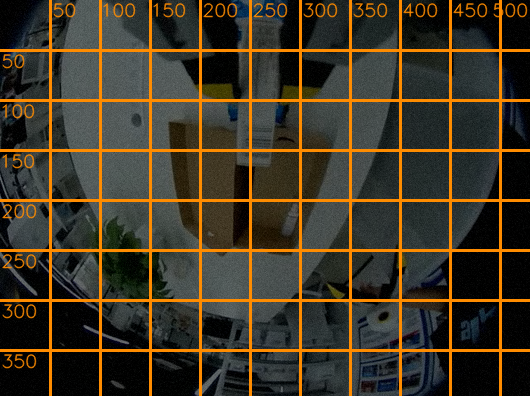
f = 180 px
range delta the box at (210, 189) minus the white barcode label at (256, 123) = 253 mm.
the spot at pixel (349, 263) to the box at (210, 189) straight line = 2118 mm.
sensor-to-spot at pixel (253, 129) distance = 123 mm.
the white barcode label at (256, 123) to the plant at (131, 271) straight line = 589 mm.
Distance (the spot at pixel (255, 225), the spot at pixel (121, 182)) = 503 mm.
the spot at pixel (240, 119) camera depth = 119 mm.
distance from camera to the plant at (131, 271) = 401 mm.
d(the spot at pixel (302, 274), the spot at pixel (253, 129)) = 671 mm.
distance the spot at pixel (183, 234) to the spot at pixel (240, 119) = 574 mm.
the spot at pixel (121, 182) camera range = 498 mm.
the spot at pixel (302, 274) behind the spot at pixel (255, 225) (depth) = 136 mm.
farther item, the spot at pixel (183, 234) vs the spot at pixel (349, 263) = The spot at pixel (349, 263).
